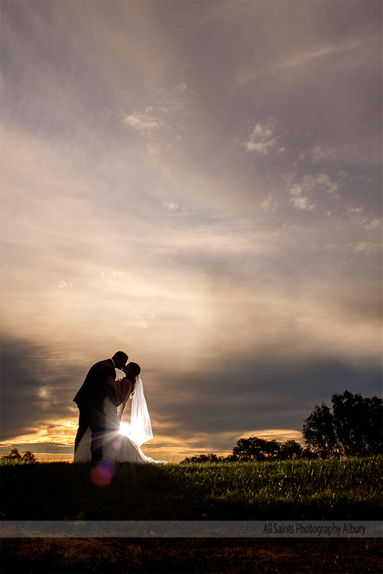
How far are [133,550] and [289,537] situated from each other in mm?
3429

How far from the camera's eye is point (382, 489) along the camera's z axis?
13.8 meters

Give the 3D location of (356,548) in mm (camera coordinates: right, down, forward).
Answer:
(3392, 5387, 9477)

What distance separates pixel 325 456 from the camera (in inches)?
849

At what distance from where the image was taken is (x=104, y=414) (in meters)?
16.8

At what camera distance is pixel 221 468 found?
650 inches

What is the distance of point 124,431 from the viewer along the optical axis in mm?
17297

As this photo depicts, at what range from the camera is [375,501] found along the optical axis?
12.4m

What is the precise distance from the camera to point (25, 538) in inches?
360

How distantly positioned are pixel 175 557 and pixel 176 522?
1.64m

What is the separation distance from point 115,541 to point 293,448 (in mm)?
43995

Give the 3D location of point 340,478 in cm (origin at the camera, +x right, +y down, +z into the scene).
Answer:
(484, 623, 1497)

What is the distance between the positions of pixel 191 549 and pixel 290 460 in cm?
1066

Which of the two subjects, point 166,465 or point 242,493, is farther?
point 166,465

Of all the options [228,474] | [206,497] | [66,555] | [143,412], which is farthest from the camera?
[143,412]

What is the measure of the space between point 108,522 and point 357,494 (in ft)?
23.2

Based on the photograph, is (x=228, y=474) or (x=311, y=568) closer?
(x=311, y=568)

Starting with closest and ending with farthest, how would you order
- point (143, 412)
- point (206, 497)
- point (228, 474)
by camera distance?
point (206, 497) → point (228, 474) → point (143, 412)

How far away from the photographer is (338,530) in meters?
10.5

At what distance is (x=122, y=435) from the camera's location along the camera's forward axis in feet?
55.7

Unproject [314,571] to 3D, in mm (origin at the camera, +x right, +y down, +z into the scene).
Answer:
(2212, 5130, 8297)

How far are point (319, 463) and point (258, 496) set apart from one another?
5.79m
